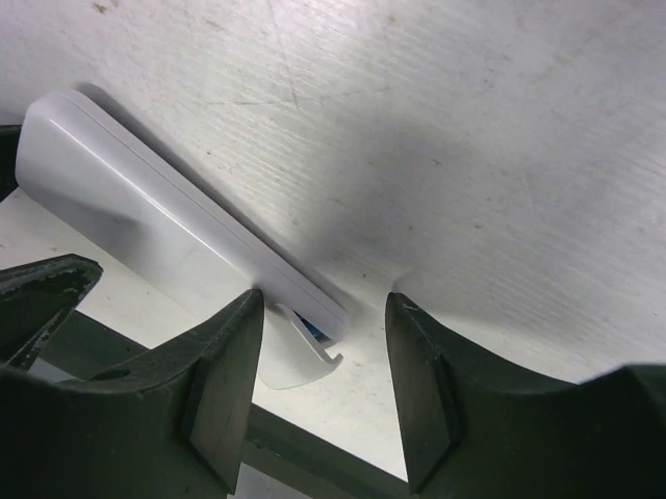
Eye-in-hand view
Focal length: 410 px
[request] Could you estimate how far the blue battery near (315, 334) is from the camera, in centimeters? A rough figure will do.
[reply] 16 cm.
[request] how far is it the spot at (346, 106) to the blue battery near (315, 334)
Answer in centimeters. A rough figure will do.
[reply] 9 cm.
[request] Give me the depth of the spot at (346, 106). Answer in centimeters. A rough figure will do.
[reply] 11 cm.
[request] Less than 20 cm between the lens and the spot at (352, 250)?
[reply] Yes.
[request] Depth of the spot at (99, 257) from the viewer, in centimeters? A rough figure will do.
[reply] 21 cm.
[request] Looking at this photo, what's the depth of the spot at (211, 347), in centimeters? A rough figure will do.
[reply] 9 cm.
